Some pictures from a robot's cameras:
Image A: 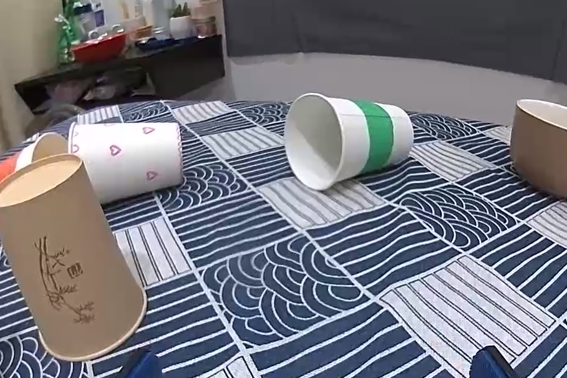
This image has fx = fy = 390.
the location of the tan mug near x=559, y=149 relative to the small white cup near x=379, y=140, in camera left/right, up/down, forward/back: 6 inches to the right, 0 inches down and 1 inch back
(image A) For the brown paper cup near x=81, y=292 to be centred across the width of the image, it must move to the right.
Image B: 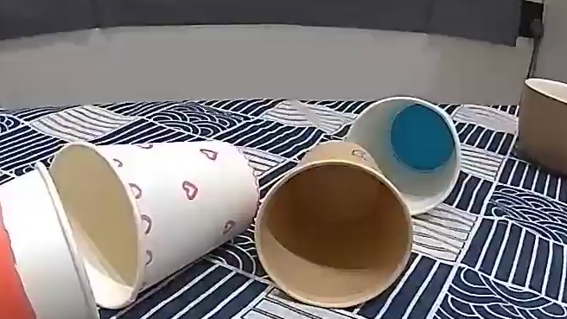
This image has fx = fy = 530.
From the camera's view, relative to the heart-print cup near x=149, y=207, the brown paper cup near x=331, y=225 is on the right.
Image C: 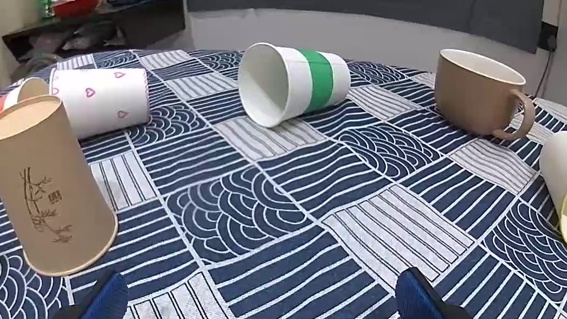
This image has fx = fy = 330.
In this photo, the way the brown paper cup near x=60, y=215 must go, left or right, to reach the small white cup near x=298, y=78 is right.
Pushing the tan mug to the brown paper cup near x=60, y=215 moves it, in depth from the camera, closer
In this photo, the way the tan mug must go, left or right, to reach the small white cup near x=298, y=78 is left.
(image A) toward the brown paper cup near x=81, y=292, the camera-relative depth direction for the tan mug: closer
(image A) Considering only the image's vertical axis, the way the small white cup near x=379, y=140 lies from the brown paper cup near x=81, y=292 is up.
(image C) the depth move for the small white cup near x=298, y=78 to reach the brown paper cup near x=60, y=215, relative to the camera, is closer
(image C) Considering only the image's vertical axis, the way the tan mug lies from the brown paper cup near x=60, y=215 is up.
